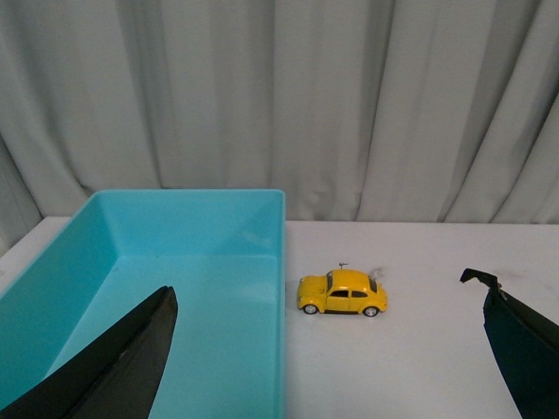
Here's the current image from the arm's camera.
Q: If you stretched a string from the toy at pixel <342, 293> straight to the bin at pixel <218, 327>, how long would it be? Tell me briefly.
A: 0.14 m
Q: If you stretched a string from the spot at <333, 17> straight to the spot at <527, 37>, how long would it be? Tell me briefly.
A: 0.22 m
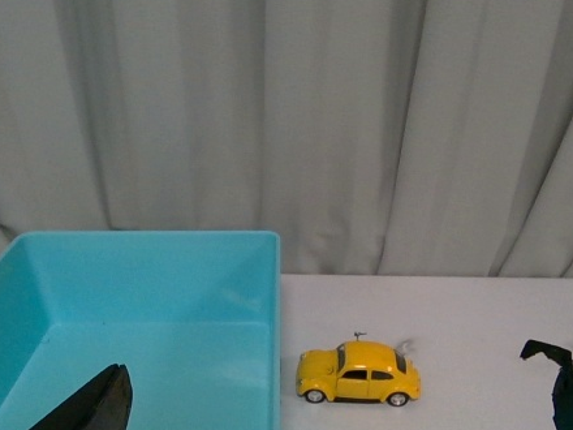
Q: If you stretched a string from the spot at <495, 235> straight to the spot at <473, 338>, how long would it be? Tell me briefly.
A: 0.12 m
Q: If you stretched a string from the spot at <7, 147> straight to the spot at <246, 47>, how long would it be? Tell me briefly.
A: 0.26 m
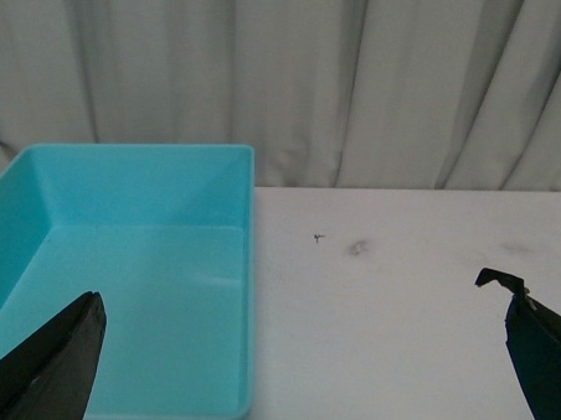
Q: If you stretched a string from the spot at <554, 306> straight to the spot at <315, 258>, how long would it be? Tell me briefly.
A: 0.23 m
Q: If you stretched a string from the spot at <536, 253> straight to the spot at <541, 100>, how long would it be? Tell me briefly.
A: 0.16 m
